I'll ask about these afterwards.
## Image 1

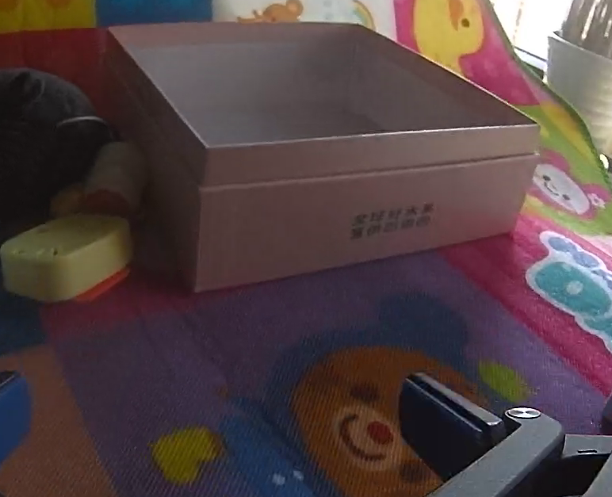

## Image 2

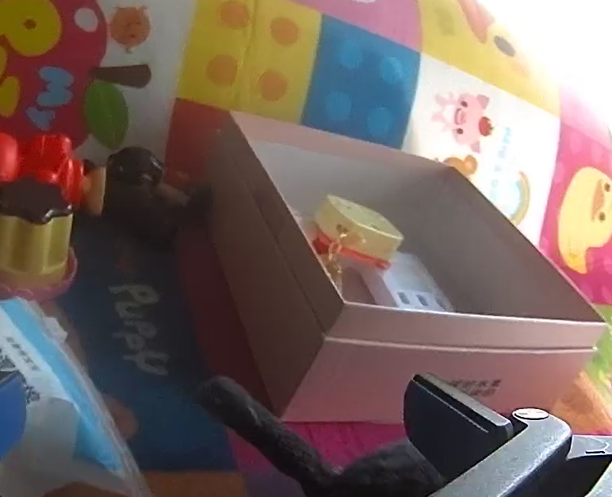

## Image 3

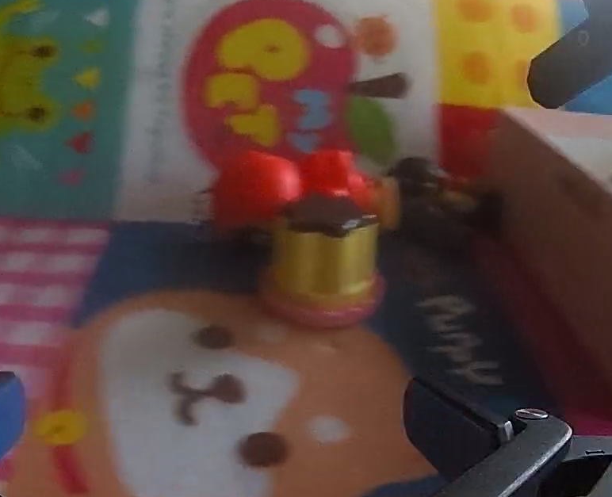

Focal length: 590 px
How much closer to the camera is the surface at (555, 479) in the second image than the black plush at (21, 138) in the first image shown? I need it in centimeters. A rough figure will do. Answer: 15 centimeters
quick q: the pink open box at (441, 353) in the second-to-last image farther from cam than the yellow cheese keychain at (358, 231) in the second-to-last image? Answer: no
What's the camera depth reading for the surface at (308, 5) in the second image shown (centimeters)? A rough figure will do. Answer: 43 centimeters
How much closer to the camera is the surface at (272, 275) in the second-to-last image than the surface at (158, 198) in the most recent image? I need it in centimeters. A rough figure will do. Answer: 6 centimeters
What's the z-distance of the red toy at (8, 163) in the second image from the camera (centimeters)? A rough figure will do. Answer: 27 centimeters
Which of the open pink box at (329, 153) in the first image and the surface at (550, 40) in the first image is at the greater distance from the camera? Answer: the surface at (550, 40) in the first image
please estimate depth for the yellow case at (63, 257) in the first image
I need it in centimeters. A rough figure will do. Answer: 21 centimeters
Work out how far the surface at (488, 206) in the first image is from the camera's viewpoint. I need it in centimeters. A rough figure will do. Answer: 31 centimeters
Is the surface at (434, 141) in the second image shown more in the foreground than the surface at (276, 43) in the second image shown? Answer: no
